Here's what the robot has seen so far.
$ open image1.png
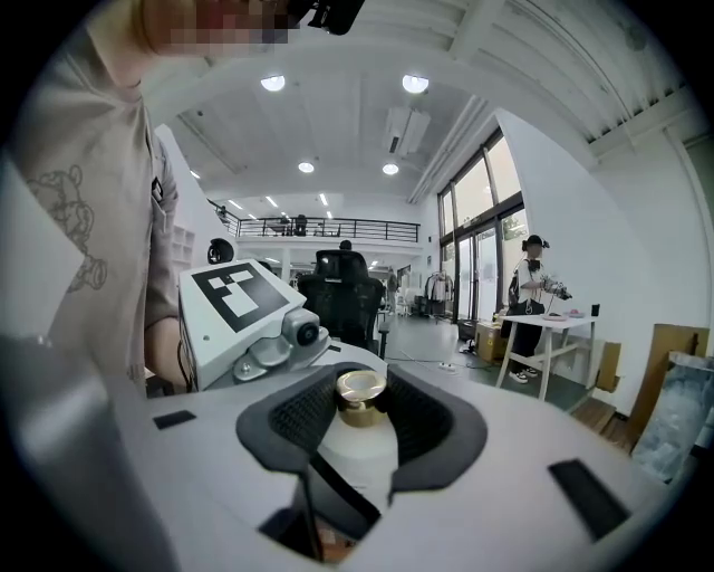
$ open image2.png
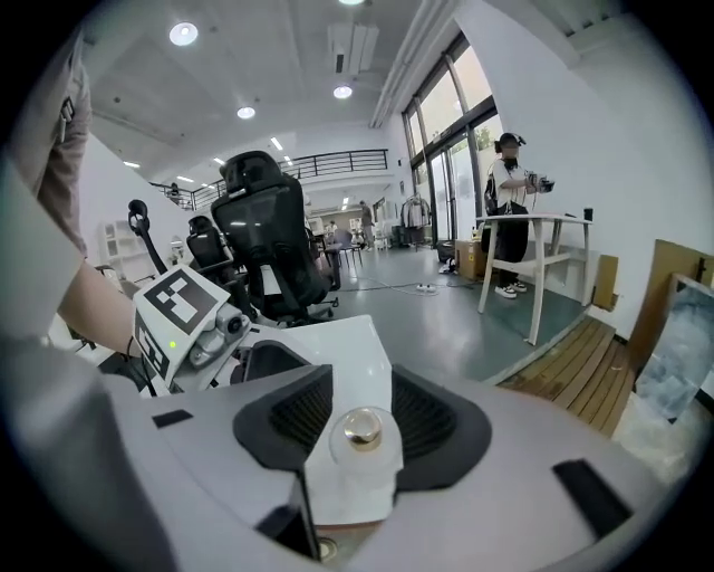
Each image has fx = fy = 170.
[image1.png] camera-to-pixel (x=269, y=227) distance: 6.08 m
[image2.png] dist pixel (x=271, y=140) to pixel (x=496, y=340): 7.42 m
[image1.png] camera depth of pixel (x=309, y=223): 6.25 m
